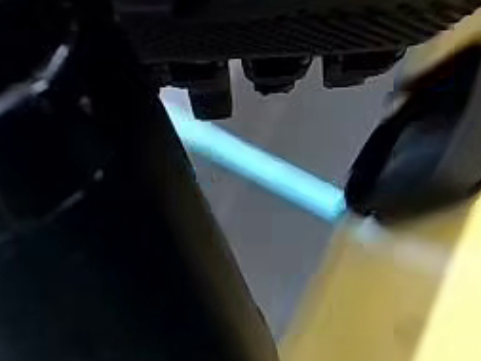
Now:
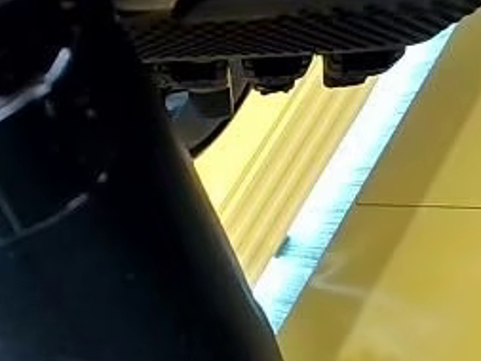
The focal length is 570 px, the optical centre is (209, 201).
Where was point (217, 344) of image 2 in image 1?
on the gripper
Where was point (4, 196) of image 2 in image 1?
on the gripper
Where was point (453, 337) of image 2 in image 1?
out of view
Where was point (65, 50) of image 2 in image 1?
on the gripper
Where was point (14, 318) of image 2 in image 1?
on the gripper
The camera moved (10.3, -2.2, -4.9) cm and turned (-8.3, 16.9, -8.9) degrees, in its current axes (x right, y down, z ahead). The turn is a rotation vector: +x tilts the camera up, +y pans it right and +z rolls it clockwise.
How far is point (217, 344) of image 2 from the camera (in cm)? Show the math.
Same point in image 1: it moves with the camera, so can't triangulate
Depth ≈ 6.5 cm
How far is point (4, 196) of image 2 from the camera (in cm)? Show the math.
Same point in image 1: it moves with the camera, so can't triangulate
Depth ≈ 5.4 cm
